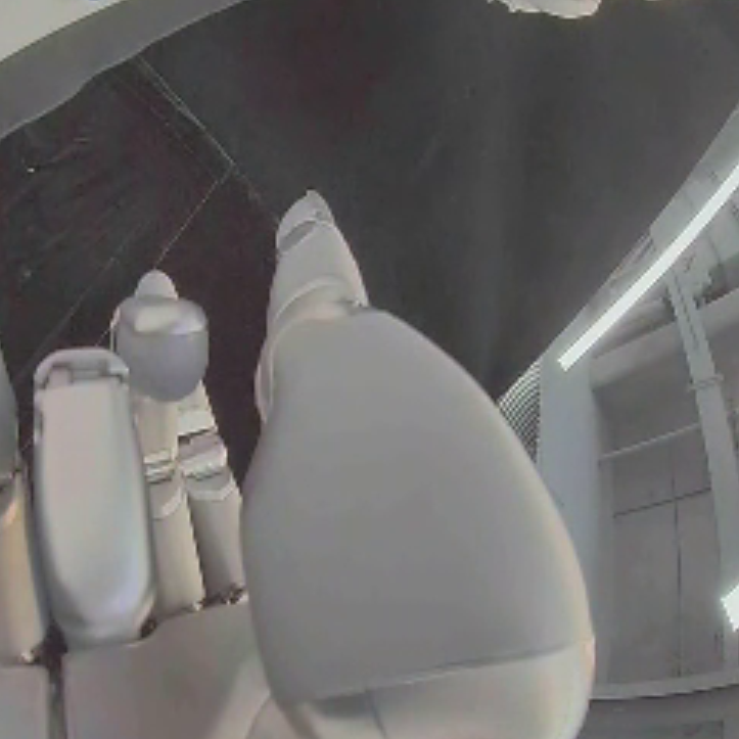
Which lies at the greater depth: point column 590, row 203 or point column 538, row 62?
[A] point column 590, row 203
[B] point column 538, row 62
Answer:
A
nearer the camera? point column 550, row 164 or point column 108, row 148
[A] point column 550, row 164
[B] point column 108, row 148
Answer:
B
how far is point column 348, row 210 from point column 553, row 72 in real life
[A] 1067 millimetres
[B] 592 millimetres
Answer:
B
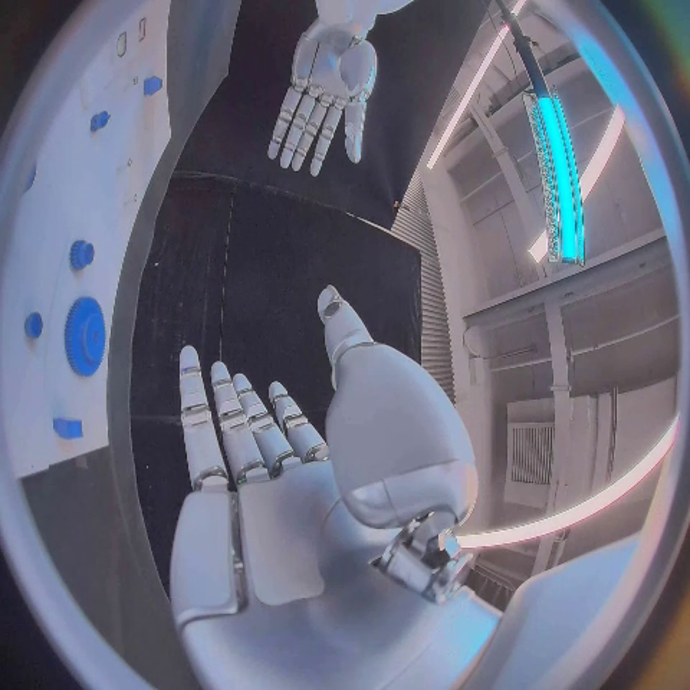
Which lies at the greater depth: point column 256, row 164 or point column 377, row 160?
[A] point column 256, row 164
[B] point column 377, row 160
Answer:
B
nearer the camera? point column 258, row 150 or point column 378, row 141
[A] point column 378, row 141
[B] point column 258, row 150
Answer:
B
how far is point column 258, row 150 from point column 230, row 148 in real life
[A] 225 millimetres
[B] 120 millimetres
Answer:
B
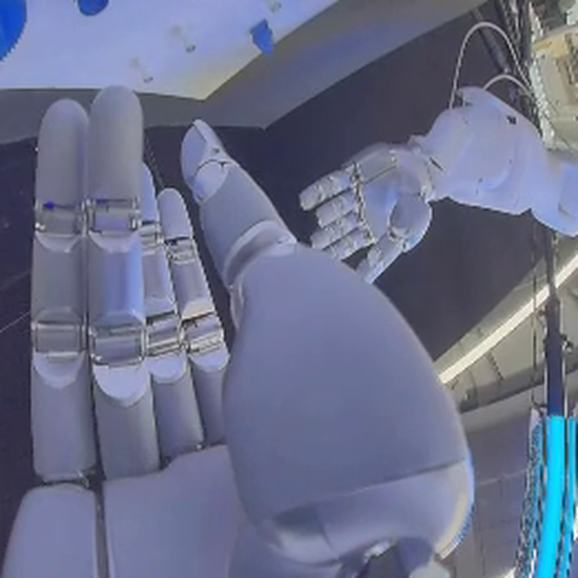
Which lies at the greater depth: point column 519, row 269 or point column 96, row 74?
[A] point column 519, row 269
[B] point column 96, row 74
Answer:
A
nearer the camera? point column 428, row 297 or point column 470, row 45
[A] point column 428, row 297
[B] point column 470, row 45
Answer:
B
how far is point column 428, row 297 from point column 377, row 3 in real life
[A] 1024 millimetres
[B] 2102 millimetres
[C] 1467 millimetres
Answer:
A
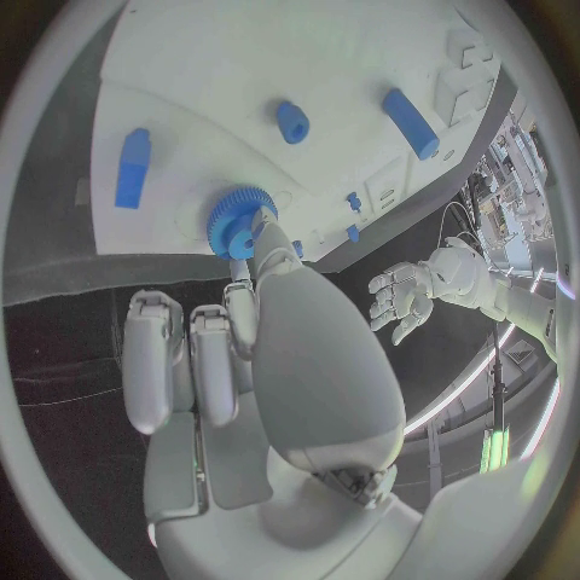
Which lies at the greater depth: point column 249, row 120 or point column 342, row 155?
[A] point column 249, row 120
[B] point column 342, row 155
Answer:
B
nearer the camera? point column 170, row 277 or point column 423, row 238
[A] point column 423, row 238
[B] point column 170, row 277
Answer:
B
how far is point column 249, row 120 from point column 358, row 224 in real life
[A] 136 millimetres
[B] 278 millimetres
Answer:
B
